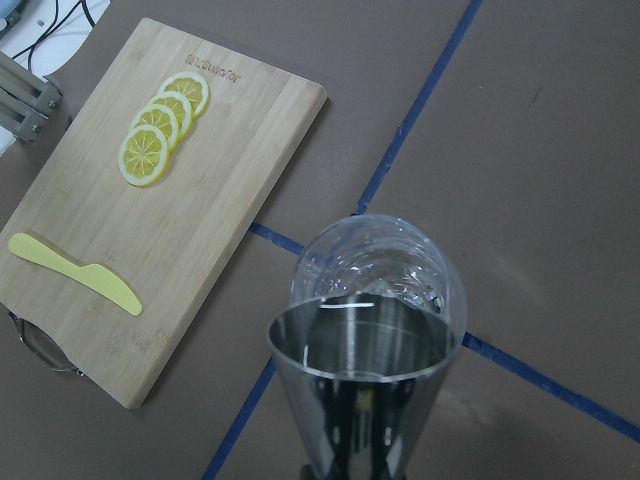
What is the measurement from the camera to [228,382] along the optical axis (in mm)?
390

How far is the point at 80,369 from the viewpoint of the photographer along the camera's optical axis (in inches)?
16.26

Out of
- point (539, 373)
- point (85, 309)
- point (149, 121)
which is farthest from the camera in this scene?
point (149, 121)

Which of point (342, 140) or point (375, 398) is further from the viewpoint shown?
point (342, 140)

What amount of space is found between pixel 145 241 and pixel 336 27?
0.28 metres

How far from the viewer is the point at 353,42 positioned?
1.468 ft

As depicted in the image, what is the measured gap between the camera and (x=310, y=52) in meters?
0.46

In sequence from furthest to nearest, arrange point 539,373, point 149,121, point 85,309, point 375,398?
point 149,121 > point 85,309 > point 539,373 > point 375,398

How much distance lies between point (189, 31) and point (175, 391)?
14.75 inches

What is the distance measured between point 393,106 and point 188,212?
0.688ft

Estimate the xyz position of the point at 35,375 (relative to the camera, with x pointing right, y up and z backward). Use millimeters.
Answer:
(-272, -127, -442)

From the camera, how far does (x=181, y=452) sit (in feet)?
1.26

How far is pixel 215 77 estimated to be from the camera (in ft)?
1.52

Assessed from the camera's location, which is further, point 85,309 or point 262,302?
point 85,309

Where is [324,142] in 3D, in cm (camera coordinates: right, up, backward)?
(0.4, 9.2, -42.7)

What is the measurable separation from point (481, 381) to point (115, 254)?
1.102ft

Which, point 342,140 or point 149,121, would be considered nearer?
point 342,140

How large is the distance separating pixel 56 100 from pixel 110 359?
30.7 centimetres

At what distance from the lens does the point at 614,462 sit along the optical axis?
0.30 meters

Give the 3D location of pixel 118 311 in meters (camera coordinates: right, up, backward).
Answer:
(-0.181, -0.062, -0.417)

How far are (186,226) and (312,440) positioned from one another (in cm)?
28.9

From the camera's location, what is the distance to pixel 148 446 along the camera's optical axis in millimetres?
394

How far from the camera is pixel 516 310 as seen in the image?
0.35 m
